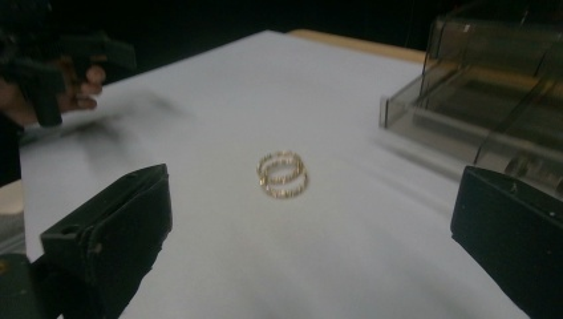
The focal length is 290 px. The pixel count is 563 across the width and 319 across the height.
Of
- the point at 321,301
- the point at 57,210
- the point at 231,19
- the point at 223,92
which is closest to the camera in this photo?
the point at 321,301

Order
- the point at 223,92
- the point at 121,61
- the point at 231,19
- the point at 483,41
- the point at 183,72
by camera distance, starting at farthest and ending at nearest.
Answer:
1. the point at 231,19
2. the point at 183,72
3. the point at 223,92
4. the point at 121,61
5. the point at 483,41

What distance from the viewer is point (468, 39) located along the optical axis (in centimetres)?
23.0

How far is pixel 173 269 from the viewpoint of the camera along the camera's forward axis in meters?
0.204

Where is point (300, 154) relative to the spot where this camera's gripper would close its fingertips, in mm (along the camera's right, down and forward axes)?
(11, -11, 177)

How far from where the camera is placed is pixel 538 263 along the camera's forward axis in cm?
6.3

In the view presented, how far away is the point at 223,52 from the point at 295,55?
0.159 meters

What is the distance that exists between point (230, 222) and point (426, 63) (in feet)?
0.735

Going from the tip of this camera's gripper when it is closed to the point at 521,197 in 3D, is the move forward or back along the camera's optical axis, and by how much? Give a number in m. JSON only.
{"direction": "back", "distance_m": 0.044}

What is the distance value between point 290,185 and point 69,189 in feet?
0.730

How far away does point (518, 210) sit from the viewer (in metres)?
0.067

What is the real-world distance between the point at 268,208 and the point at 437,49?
200mm

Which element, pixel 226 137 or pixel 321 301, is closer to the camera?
pixel 321 301

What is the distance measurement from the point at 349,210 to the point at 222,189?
114 mm

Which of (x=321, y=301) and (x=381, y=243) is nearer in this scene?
(x=321, y=301)

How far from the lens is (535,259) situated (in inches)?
2.50

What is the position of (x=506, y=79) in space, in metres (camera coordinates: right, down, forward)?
(0.175, -0.062, 0.222)

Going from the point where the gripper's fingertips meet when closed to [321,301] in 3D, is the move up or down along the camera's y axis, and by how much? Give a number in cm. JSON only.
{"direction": "down", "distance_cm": 7.9}

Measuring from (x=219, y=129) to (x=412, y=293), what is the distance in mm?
259

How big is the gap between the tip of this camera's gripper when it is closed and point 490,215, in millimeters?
60

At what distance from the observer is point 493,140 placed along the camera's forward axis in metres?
0.182

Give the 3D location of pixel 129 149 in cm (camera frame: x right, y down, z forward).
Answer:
(-17.6, -1.1, 33.4)

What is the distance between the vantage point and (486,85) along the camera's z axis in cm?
23.3

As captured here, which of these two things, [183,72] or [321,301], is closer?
[321,301]

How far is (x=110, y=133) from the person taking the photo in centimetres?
36.9

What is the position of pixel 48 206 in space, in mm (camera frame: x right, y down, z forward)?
(-220, 45, 271)

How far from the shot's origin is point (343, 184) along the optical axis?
0.250 metres
